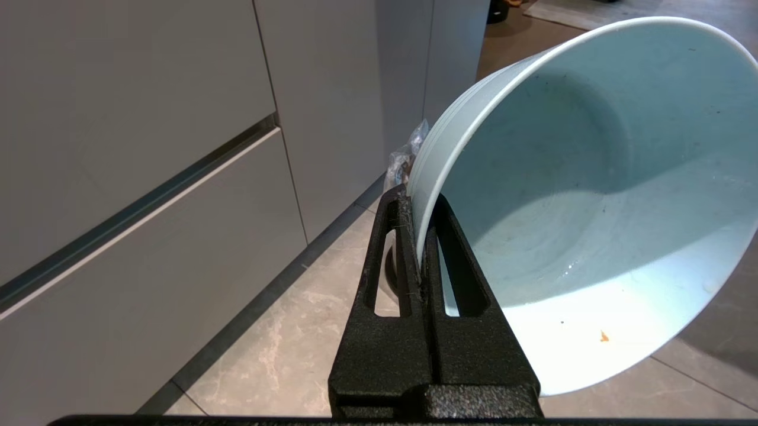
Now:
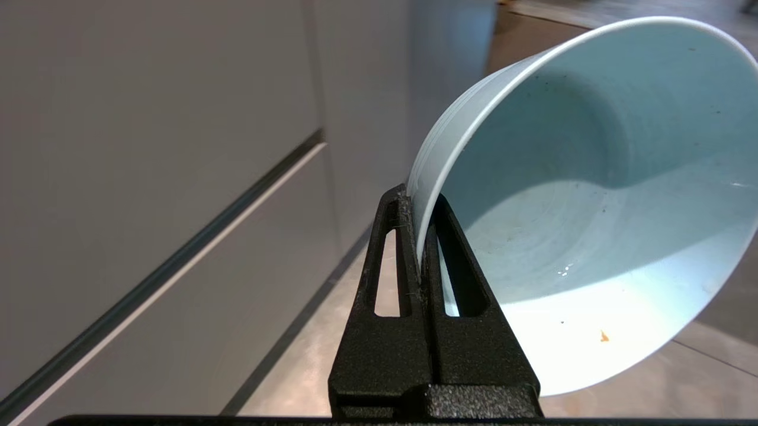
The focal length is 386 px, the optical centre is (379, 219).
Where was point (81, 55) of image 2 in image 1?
out of view
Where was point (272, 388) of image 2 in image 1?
[231, 361]
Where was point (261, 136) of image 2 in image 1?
[202, 115]
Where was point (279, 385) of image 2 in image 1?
[238, 359]
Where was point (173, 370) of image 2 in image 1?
[115, 328]
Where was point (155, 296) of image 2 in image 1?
[92, 255]
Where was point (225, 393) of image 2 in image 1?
[176, 358]
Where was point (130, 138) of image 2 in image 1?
[55, 105]
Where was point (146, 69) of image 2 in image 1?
[69, 44]
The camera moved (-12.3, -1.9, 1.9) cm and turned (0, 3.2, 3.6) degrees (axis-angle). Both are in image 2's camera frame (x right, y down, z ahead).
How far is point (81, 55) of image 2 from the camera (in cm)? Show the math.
In image 1: out of view, so can't triangulate
Estimated depth ≈ 27.1 cm
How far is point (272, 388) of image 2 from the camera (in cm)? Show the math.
In image 1: (231, 361)
Lens distortion: small
Corrected for the turn = (231, 361) rotated by (0, -3.2, -3.6) degrees = (215, 374)
Parallax in x = 215 - 272 = -57 px
Pixels from centre = 215 - 379 = -164 px
Depth = (focal length × move right - pixels from centre × move ahead) / parallax = (386 × (-12.3) - (-164) × 1.9) / (-57) = (-4747.8 - (-311.6)) / (-57) = -4436.2 / (-57) = 77.8 cm
